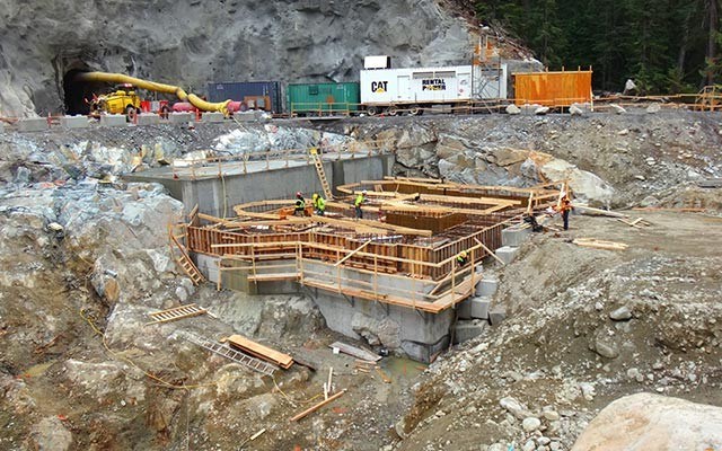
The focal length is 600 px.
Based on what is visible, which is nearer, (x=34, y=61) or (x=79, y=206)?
(x=79, y=206)

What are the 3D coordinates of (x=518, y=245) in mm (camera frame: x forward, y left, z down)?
(17500, -4586, 575)

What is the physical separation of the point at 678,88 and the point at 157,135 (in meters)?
33.5

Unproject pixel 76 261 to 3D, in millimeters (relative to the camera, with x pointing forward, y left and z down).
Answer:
(18000, 8537, 1065)

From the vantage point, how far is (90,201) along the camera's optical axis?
19.3 m

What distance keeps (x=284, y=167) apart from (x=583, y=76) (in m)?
16.9

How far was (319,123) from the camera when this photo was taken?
111 ft

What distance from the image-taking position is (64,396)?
13.5 meters

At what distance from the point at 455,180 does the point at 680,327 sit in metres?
17.9

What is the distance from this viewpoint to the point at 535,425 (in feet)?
32.1

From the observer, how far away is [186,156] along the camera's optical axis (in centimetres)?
2627

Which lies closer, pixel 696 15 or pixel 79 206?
pixel 79 206

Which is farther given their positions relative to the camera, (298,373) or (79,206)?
(79,206)

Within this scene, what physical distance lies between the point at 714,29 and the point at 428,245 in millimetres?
32885

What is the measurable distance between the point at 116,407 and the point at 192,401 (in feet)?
5.35

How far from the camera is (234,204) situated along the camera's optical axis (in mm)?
22641

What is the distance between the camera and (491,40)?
4034 centimetres

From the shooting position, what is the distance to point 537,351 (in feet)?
39.7

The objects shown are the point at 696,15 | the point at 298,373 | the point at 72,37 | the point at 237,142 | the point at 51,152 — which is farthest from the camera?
the point at 696,15

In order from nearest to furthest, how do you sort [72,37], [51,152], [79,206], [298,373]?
[298,373] → [79,206] → [51,152] → [72,37]

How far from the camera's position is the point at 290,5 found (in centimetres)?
4138

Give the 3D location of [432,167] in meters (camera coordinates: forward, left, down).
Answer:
(29.73, -3.55, -2.88)

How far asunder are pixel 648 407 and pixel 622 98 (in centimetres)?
3345
